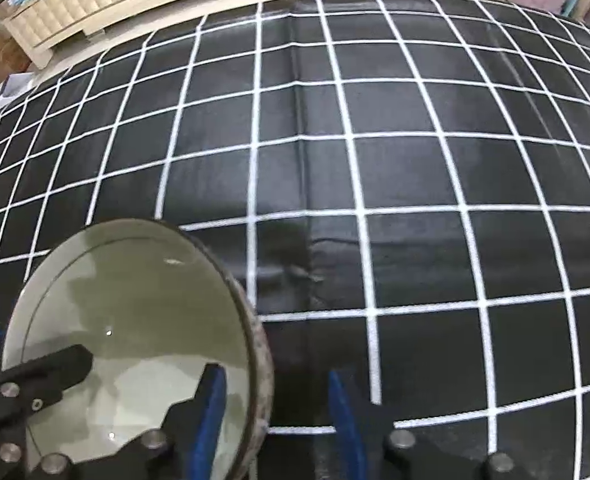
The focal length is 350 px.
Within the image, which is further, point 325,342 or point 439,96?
point 439,96

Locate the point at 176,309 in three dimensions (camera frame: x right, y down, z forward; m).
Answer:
(-0.049, 0.028, 0.133)

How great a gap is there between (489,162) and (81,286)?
0.701 ft

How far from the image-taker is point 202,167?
0.193 m

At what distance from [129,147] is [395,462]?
0.760 feet

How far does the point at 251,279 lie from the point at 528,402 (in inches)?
5.80

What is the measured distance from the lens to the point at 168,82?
23.6 centimetres

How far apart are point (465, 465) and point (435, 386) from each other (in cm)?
6.6

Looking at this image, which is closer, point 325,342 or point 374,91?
point 325,342

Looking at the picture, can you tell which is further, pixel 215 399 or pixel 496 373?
pixel 496 373

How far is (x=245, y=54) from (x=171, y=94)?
63mm

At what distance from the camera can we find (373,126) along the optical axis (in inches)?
7.50

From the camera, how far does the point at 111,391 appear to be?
0.416ft

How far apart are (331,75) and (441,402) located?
20.2cm

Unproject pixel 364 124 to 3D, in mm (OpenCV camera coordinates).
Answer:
(41, -68, 192)

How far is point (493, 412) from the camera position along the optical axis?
121 millimetres

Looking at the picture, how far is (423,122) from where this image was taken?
0.617ft

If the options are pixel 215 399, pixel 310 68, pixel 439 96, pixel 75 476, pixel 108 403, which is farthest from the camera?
pixel 310 68

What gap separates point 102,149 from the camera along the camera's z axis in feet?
0.712

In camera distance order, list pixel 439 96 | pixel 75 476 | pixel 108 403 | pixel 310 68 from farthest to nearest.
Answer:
1. pixel 310 68
2. pixel 439 96
3. pixel 108 403
4. pixel 75 476

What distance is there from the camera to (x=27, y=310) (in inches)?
4.10

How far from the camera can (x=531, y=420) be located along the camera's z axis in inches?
4.57

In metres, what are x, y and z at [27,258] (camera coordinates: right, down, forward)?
(-0.188, 0.006, 0.189)
